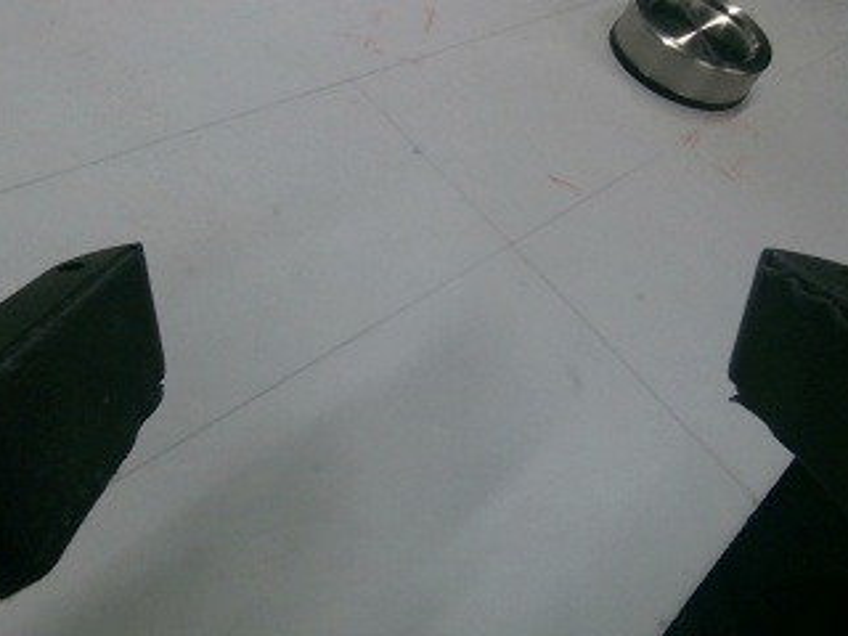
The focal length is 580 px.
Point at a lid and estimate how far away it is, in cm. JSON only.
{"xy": [690, 46], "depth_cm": 25.9}
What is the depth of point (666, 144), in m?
0.25
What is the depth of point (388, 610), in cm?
12.9
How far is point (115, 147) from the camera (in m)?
0.18
